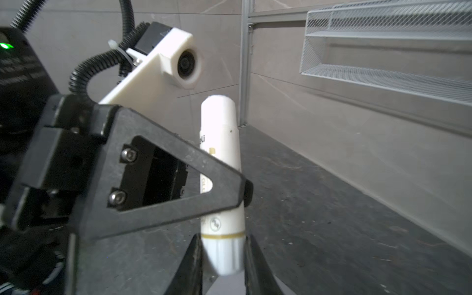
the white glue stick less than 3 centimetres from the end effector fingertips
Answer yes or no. yes
